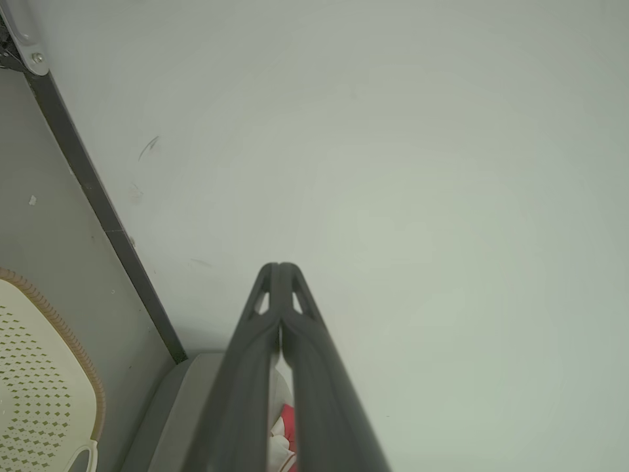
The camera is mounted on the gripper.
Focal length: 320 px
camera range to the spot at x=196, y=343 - 80.8 centimetres
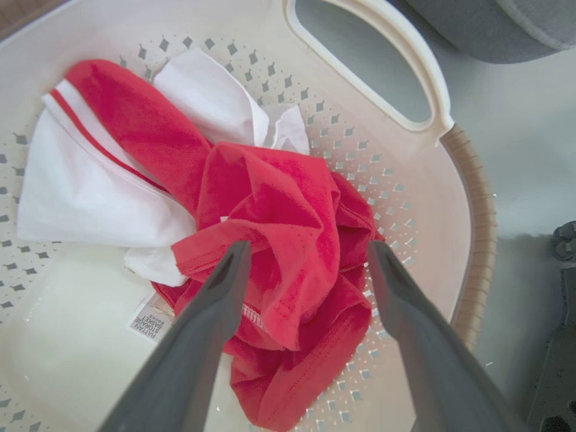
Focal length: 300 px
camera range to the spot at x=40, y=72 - 13.4 centimetres
